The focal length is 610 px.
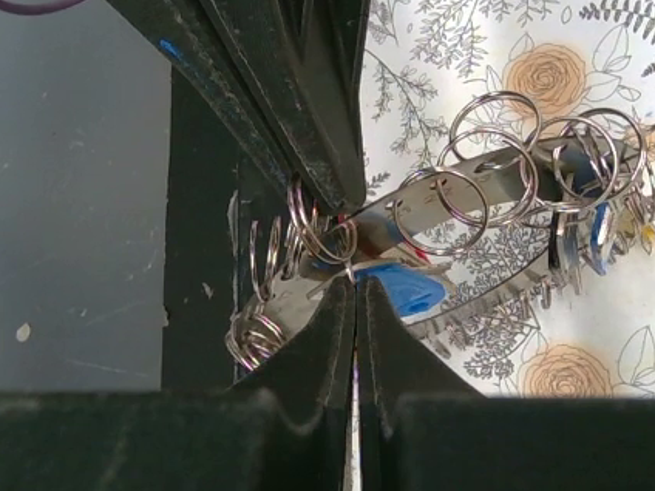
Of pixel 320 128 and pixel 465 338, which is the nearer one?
pixel 320 128

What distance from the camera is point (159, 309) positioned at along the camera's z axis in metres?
0.386

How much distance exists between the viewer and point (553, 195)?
16.2 cm

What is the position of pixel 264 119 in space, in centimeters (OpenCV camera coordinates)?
(-1.3, -2.6, 12.6)

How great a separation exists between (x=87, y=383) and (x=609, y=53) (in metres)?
0.365

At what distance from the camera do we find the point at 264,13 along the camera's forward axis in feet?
0.356

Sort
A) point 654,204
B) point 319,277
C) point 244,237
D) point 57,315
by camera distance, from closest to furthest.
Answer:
point 319,277
point 654,204
point 244,237
point 57,315

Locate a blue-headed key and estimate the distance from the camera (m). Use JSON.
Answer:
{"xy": [405, 294], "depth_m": 0.180}

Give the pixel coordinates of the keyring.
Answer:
[485, 204]

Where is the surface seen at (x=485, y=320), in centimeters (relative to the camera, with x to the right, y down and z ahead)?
(7.5, 3.5, 28.6)

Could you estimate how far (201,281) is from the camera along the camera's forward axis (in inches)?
14.61

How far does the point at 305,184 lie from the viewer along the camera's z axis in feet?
0.439

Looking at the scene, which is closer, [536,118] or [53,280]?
[536,118]

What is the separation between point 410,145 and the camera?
31.9cm

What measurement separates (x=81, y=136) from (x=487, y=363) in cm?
33.4

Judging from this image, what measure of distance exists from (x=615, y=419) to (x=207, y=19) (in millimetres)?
105

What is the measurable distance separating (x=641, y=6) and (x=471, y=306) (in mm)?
163

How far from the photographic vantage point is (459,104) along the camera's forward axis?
0.309m

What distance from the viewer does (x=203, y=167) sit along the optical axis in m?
0.386
